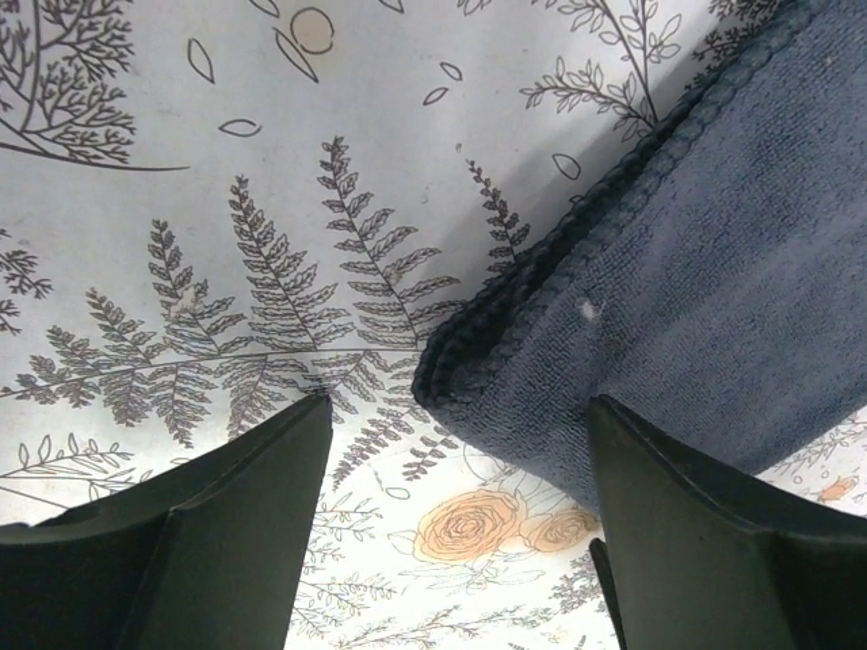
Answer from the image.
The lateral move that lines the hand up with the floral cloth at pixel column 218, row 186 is 0.045 metres to the left.
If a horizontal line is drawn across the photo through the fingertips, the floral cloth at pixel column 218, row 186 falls above it.
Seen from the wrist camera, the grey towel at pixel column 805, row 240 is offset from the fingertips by 0.088 metres to the right.
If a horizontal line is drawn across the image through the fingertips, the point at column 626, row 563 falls below it.
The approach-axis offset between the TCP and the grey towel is 0.031 metres.
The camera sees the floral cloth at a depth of 0.110 metres.
